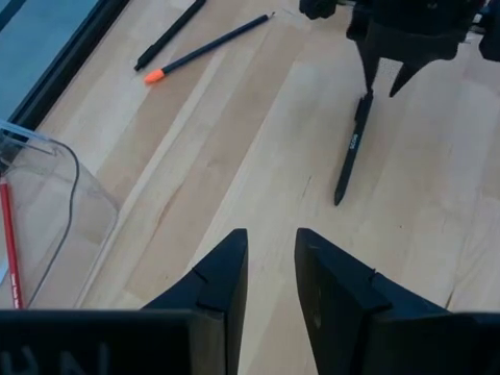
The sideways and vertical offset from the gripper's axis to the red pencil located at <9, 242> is 251 mm left and 114 mm down.
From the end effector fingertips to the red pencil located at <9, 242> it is 348 mm.
